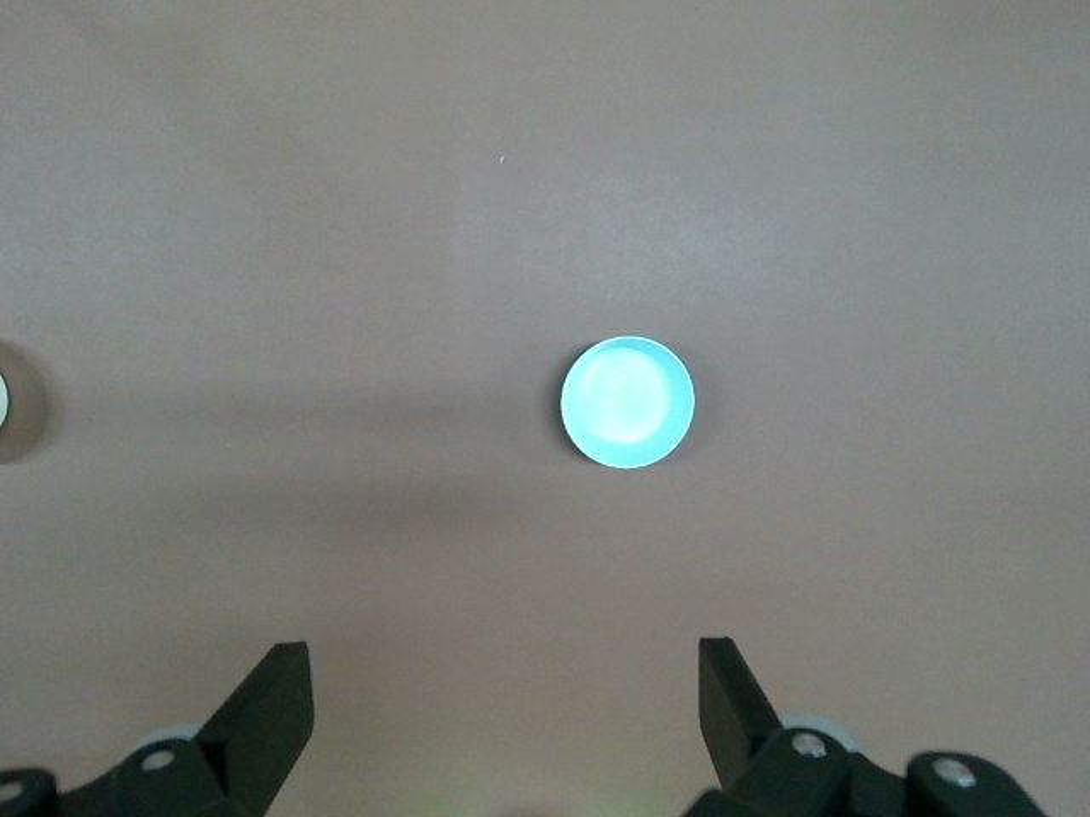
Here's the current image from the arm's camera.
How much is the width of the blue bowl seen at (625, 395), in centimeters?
12.3

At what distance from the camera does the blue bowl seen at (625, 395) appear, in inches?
24.5

